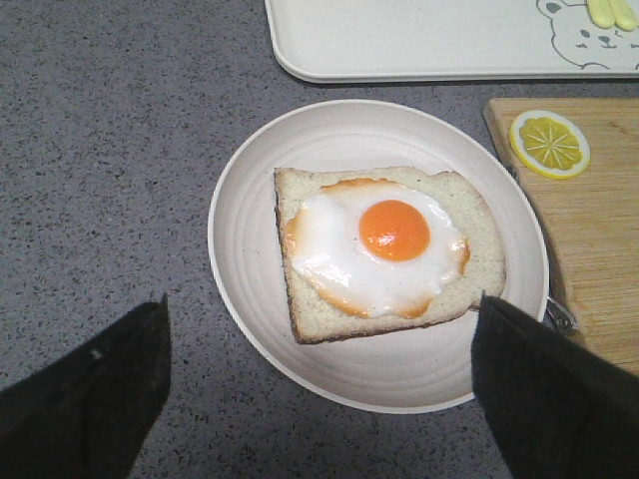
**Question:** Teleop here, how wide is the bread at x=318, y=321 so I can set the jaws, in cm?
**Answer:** around 13.5 centimetres

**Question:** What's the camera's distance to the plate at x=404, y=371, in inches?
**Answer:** around 10.6 inches

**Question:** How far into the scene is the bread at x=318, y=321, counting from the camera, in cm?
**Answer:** around 26.2 centimetres

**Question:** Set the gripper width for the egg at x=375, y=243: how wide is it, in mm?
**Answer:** around 90 millimetres

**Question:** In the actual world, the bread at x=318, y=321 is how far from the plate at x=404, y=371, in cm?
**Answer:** around 5.6 centimetres

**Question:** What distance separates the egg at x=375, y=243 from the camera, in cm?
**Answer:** around 27.9 centimetres

